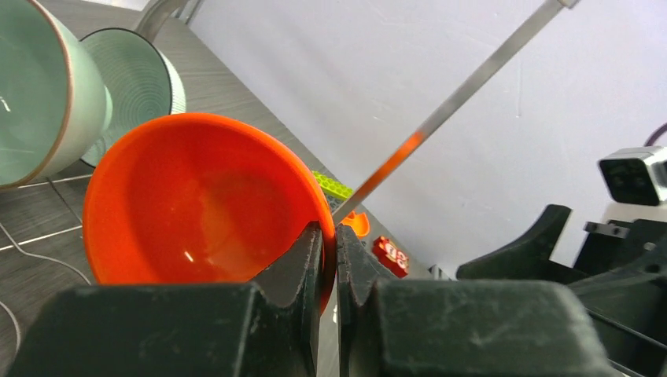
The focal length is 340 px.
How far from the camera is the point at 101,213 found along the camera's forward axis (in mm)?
148

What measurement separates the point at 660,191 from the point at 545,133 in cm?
34.5

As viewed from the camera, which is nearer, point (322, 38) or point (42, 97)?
point (42, 97)

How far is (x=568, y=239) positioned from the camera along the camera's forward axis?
601mm

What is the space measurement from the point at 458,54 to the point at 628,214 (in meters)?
0.379

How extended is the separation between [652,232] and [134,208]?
319mm

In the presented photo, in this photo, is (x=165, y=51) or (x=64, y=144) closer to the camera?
(x=64, y=144)

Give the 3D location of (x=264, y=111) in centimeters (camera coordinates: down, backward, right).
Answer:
(-14.8, -63.7, -12.9)

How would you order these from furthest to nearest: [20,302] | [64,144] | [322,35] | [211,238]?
1. [322,35]
2. [20,302]
3. [64,144]
4. [211,238]

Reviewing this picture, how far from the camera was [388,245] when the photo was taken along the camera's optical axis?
58.0 centimetres

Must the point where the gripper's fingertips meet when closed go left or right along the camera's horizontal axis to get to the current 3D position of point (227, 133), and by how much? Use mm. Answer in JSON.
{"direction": "left", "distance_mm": 39}

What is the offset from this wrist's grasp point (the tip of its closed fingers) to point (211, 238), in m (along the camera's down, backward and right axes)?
(0.006, -0.023, -0.059)

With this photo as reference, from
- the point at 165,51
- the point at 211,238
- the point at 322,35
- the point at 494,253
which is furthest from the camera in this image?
the point at 322,35

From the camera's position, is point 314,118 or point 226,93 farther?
point 314,118

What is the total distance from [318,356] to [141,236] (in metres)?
0.120

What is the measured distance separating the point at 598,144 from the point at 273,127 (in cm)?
54.7

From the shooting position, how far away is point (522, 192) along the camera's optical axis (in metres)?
0.600

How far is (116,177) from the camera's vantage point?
145 mm

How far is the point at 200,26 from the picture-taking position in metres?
0.667

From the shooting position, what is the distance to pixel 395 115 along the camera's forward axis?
617 mm

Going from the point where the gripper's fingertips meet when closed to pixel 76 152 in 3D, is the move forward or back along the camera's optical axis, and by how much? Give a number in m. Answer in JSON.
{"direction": "forward", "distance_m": 0.065}

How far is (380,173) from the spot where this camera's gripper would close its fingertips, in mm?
114

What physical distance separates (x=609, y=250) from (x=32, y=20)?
42.7 cm

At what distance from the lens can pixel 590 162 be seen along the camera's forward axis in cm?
55.5

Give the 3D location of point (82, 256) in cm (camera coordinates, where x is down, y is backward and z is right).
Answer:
(5.1, -25.8, -19.2)

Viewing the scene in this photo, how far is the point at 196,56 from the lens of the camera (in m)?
0.596

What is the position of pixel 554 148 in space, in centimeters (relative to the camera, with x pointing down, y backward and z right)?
(-7.1, -56.2, 37.0)
